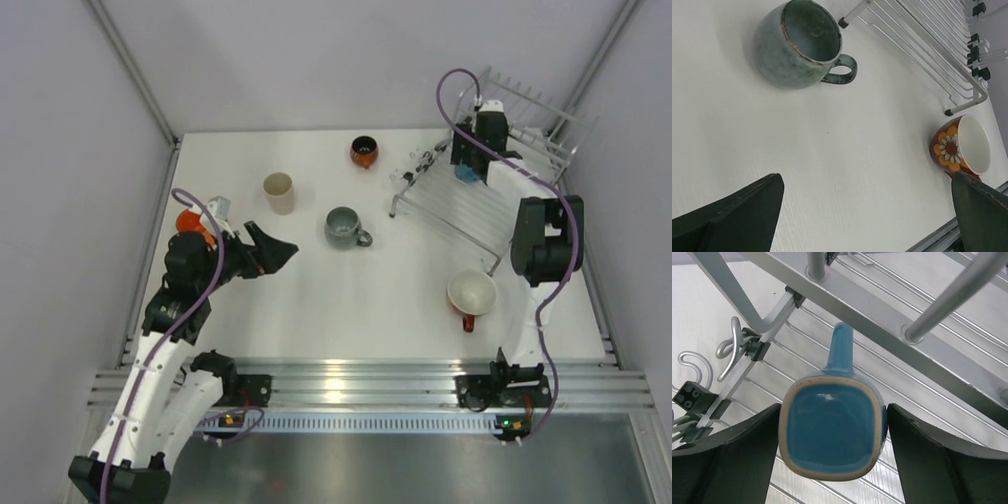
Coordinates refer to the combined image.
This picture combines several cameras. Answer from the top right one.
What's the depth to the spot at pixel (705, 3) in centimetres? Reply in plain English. It's roughly 36.7 centimeters from the lens.
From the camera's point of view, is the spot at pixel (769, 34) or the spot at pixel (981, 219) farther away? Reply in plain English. It's the spot at pixel (769, 34).
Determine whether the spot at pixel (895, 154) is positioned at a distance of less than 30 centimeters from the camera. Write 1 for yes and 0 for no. 0
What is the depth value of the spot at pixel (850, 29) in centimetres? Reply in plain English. Looks like 50.5 centimeters.
